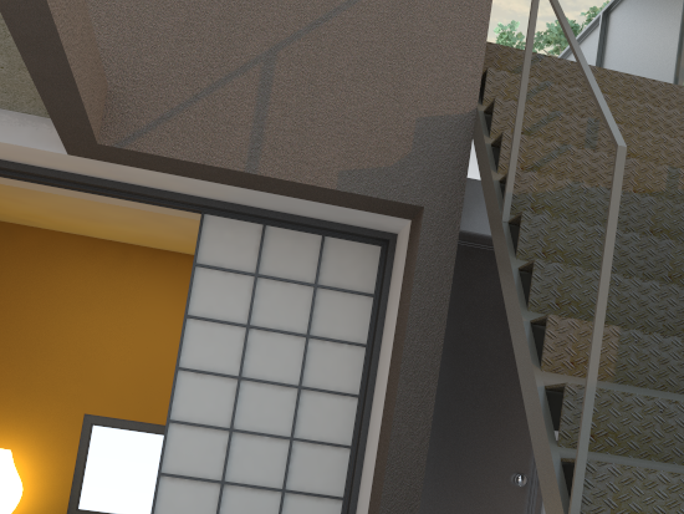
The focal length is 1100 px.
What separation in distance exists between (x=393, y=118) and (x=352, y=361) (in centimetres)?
130

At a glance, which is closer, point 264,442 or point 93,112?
point 93,112

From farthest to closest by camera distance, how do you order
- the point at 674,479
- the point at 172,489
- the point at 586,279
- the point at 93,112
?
the point at 172,489 → the point at 93,112 → the point at 586,279 → the point at 674,479

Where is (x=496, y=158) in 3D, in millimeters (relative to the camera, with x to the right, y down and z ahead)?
(668, -422, 4740)

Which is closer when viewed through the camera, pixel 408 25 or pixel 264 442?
pixel 408 25

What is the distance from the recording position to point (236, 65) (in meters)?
4.93

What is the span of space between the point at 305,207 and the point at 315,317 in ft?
1.96

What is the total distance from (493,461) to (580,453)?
242 centimetres

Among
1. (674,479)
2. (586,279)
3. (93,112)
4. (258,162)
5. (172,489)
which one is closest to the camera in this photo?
(674,479)

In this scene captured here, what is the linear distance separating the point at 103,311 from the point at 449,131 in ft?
12.9

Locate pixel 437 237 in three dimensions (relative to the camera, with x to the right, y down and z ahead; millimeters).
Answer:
(427, -88, 4922)

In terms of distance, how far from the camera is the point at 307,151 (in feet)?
16.1

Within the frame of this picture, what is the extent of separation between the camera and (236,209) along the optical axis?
551cm

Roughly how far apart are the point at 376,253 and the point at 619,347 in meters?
2.36

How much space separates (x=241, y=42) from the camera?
495 cm

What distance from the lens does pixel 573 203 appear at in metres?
4.27

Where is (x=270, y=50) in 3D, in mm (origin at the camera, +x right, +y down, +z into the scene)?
(-305, -896, 4957)

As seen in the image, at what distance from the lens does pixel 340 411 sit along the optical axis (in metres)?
5.52

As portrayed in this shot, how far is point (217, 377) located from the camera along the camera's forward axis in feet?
18.0

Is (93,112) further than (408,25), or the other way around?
(408,25)

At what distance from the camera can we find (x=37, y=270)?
8.11m

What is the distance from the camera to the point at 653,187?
458cm

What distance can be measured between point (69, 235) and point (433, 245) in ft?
13.2
